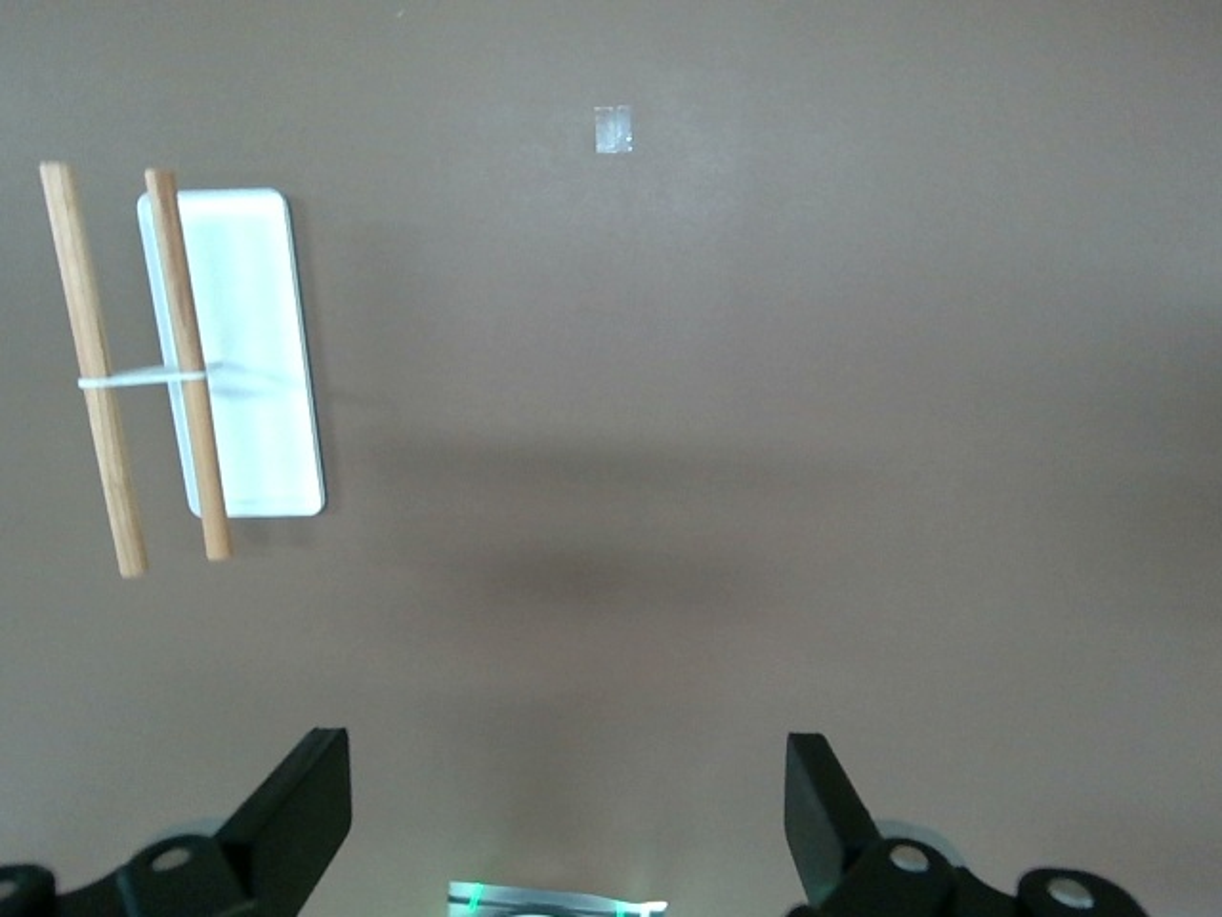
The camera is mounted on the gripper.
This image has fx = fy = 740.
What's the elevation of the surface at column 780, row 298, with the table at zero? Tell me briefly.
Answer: Measured up from the table, the surface at column 780, row 298 is at 0 mm.
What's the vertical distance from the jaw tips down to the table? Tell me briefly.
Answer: To bring its tips level with the table, the hand must descend 403 mm.
